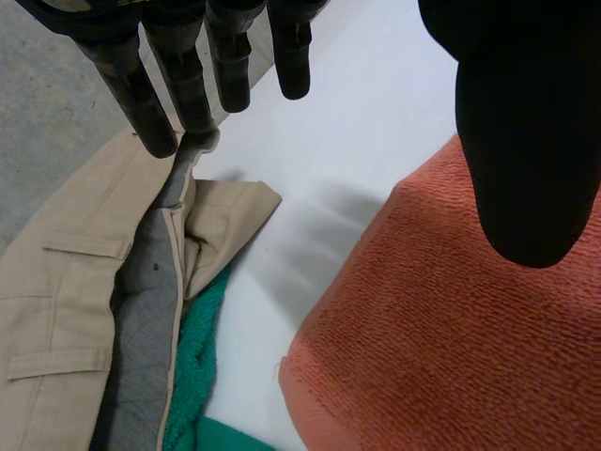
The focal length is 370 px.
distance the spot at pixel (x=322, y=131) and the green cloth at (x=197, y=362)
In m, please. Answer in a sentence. The estimated distance from the green cloth at (x=197, y=362) to the spot at pixel (x=322, y=131) is 0.219 m.
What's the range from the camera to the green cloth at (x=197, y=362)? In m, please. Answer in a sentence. The green cloth at (x=197, y=362) has a depth from the camera of 0.225 m.
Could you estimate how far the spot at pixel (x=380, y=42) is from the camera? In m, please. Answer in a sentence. Measured from the camera, the spot at pixel (x=380, y=42) is 0.367 m away.
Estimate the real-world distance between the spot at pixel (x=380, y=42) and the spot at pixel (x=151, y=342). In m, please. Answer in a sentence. distance from the spot at pixel (x=380, y=42) to the spot at pixel (x=151, y=342) is roughly 0.340 m
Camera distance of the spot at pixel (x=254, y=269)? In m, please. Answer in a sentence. From where the picture was taken, the spot at pixel (x=254, y=269) is about 0.268 m away.
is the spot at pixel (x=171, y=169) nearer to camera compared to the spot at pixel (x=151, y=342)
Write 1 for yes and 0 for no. 0
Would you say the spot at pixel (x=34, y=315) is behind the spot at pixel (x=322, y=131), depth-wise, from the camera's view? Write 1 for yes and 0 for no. 0
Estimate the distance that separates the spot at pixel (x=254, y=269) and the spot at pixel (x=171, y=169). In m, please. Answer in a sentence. The spot at pixel (x=254, y=269) and the spot at pixel (x=171, y=169) are 0.101 m apart.
